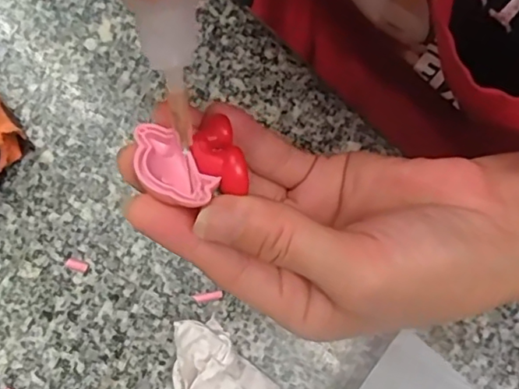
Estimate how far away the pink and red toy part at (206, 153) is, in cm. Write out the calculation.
Edge pixels: (133, 163), (246, 163)
Real span ≈ 3.8 cm
Apparent span = 246 - 133 = 113 px
Focal length ≈ 560 px
Distance from the camera = focal length · real span / apparent span = 560 · 3.8 / 113 = 18.8 cm
